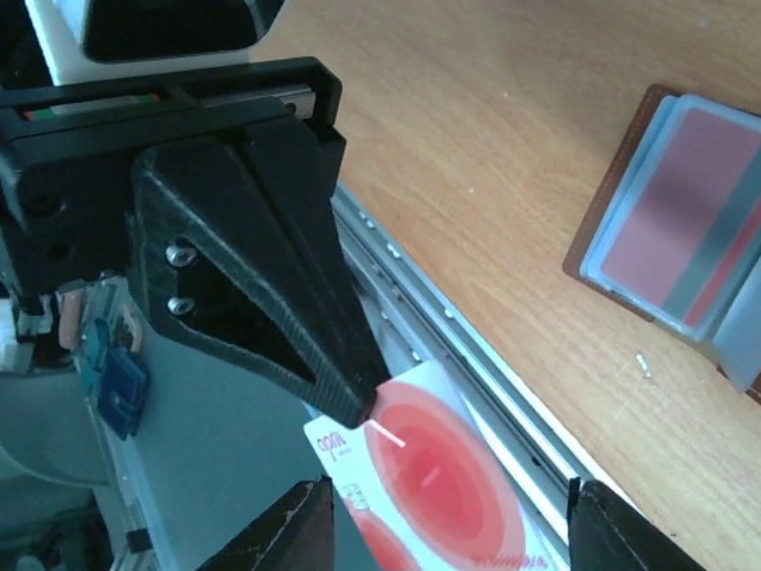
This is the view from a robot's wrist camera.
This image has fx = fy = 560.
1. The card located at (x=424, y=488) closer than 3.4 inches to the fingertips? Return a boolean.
true
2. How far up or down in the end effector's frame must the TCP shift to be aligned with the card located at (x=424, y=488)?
0.9 inches down
